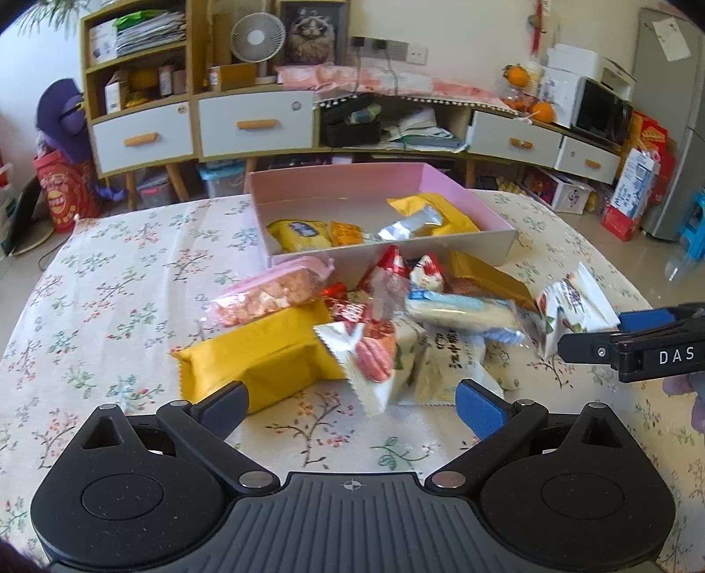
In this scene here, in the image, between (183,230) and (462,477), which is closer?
(462,477)

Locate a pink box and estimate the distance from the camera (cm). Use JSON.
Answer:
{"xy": [335, 185], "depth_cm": 40.9}

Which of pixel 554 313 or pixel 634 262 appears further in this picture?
pixel 634 262

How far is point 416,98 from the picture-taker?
0.92 meters

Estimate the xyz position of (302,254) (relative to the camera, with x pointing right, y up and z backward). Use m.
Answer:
(-0.037, 0.036, -0.238)

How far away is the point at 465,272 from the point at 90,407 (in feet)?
1.02

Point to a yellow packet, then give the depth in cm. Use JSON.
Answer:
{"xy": [441, 212], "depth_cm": 31.5}

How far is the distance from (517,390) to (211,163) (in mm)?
1128

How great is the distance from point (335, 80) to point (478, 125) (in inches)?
20.34

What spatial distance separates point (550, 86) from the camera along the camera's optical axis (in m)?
1.02

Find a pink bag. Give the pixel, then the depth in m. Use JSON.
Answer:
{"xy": [269, 295], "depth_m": 0.212}

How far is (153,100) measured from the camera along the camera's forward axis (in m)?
0.79

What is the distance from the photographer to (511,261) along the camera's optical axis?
344 mm

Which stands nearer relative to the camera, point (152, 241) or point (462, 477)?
point (462, 477)

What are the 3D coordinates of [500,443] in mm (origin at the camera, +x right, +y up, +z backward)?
(37, -35, -72)

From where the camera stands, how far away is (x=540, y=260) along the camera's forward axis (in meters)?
0.35

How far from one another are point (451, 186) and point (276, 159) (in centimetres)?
79.6

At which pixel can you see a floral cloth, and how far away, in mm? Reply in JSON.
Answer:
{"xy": [110, 282], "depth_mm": 273}

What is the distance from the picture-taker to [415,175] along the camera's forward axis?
0.44 metres

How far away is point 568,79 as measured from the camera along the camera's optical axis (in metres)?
0.92

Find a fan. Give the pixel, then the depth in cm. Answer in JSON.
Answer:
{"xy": [258, 37], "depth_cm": 75.8}

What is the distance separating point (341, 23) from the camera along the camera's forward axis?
862 millimetres
